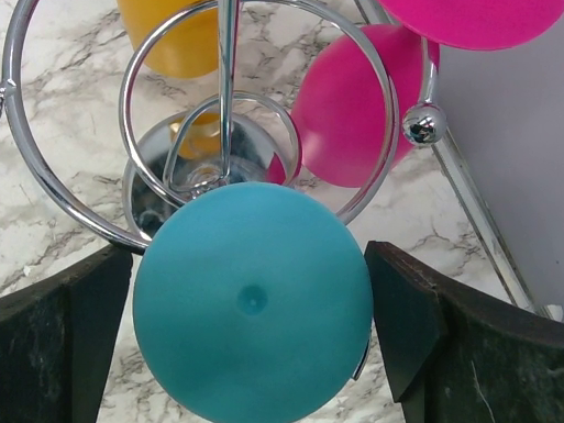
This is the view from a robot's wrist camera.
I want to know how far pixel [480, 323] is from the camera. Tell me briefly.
Around 7.7 cm.
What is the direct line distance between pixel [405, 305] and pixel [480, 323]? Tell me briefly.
Roughly 3.3 cm.
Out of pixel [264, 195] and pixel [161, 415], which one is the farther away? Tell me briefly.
It's pixel [161, 415].
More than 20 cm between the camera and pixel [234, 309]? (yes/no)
no
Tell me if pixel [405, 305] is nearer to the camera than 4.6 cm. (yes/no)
no
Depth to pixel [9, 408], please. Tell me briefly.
I'd say 8.0 cm.
